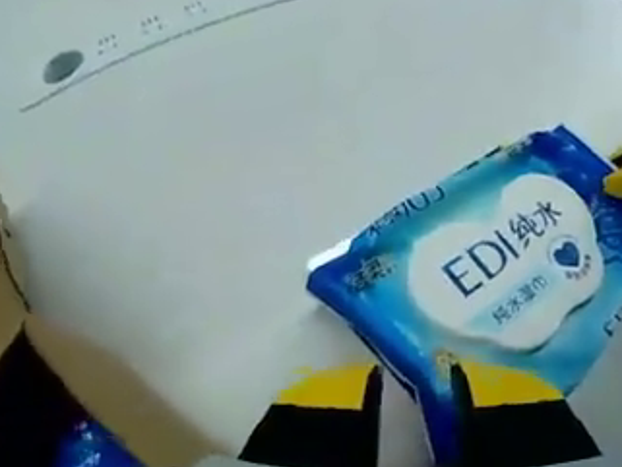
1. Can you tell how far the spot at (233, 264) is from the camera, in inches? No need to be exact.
8 inches.
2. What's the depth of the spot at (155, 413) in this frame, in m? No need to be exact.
0.17 metres.
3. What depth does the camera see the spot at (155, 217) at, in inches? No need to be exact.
9 inches.
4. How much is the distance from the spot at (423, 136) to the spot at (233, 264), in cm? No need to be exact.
14 centimetres.
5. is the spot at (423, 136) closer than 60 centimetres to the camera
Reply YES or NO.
YES.
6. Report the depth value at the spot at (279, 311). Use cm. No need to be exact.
20 centimetres.
